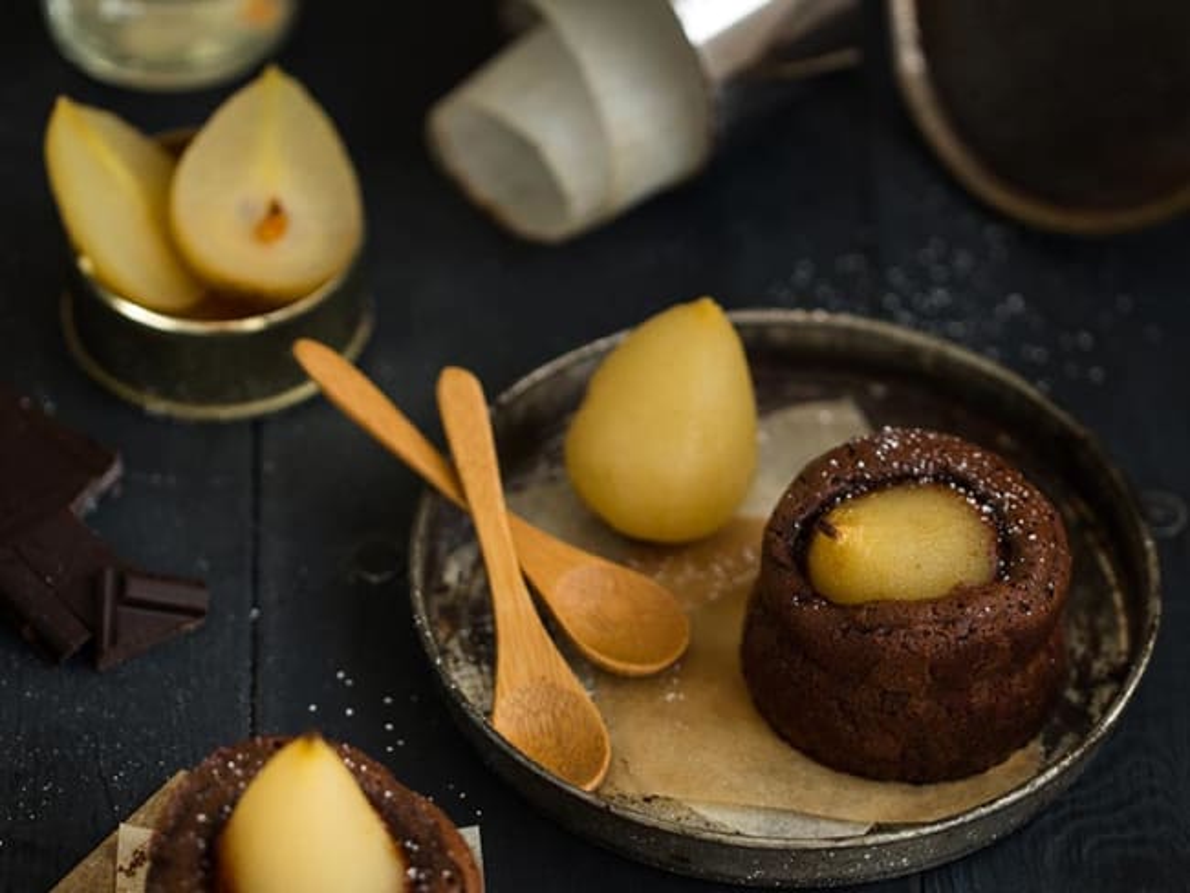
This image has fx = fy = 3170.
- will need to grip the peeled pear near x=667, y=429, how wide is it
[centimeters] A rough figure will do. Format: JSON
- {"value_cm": 5}
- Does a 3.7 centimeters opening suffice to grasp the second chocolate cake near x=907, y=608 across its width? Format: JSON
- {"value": false}
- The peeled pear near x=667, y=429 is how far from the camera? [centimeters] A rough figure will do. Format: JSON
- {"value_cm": 82}
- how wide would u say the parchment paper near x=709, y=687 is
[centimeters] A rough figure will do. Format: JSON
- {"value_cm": 11}
